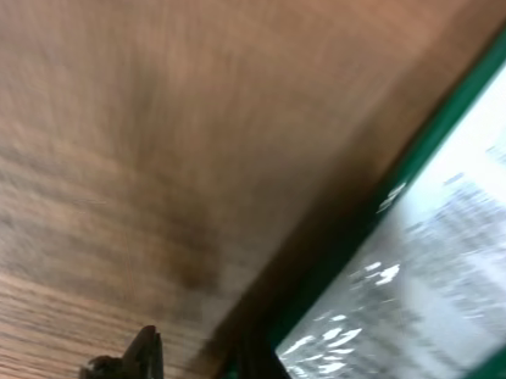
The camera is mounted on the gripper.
**How far does the green packet at pixel column 431, row 333 sit from the gripper fingertips?**
7.9 cm.

